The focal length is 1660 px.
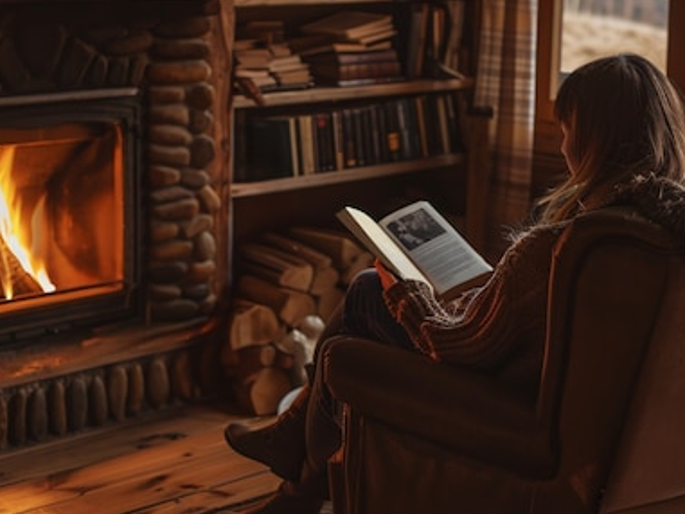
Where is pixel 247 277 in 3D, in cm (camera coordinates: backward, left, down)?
(-501, 29, 6)

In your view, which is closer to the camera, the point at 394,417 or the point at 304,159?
the point at 394,417

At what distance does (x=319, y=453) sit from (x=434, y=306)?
524 millimetres

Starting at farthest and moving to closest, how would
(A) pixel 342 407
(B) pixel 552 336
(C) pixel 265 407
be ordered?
(C) pixel 265 407, (A) pixel 342 407, (B) pixel 552 336

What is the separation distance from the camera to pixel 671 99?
2.95 metres

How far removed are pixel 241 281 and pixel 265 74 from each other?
0.63 meters

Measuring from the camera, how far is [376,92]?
525 centimetres

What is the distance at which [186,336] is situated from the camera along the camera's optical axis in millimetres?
4782

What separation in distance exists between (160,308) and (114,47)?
77 centimetres

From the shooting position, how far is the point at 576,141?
9.76ft

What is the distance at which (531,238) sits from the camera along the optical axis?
288 centimetres

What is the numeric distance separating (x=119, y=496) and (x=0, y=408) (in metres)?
0.50

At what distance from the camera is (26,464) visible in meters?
4.29

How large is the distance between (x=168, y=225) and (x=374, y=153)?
3.02ft

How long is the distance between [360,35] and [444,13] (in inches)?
17.4

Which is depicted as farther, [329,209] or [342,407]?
[329,209]

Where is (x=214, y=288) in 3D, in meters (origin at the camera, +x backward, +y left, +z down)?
(-4.89, 0.38, 0.09)

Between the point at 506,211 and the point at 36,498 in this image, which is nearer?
the point at 36,498

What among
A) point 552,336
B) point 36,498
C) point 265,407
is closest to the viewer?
point 552,336

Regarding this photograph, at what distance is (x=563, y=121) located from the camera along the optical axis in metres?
3.02

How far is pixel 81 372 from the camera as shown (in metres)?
4.56

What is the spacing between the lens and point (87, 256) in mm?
4674

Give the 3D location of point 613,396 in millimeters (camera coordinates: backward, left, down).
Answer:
(-2722, -446, 229)
